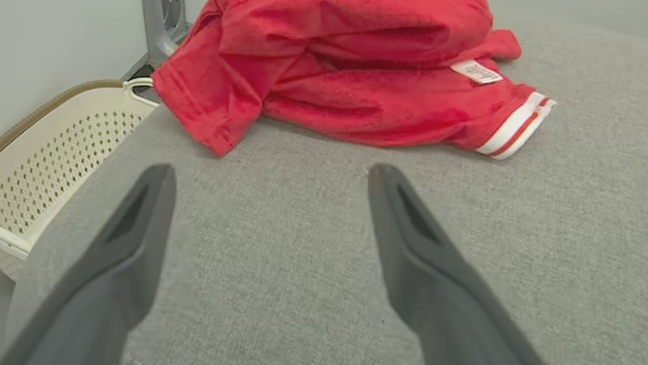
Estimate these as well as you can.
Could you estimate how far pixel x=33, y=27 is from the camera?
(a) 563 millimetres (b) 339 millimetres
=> a
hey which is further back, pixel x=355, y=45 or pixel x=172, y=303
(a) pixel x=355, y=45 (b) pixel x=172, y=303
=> a
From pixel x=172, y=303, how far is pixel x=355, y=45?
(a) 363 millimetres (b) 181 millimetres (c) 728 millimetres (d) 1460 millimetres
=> b
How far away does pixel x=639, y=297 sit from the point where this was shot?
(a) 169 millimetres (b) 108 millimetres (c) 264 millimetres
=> c
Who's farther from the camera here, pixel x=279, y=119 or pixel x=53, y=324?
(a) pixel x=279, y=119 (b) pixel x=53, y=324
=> a
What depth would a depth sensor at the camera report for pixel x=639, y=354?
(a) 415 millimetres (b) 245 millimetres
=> b
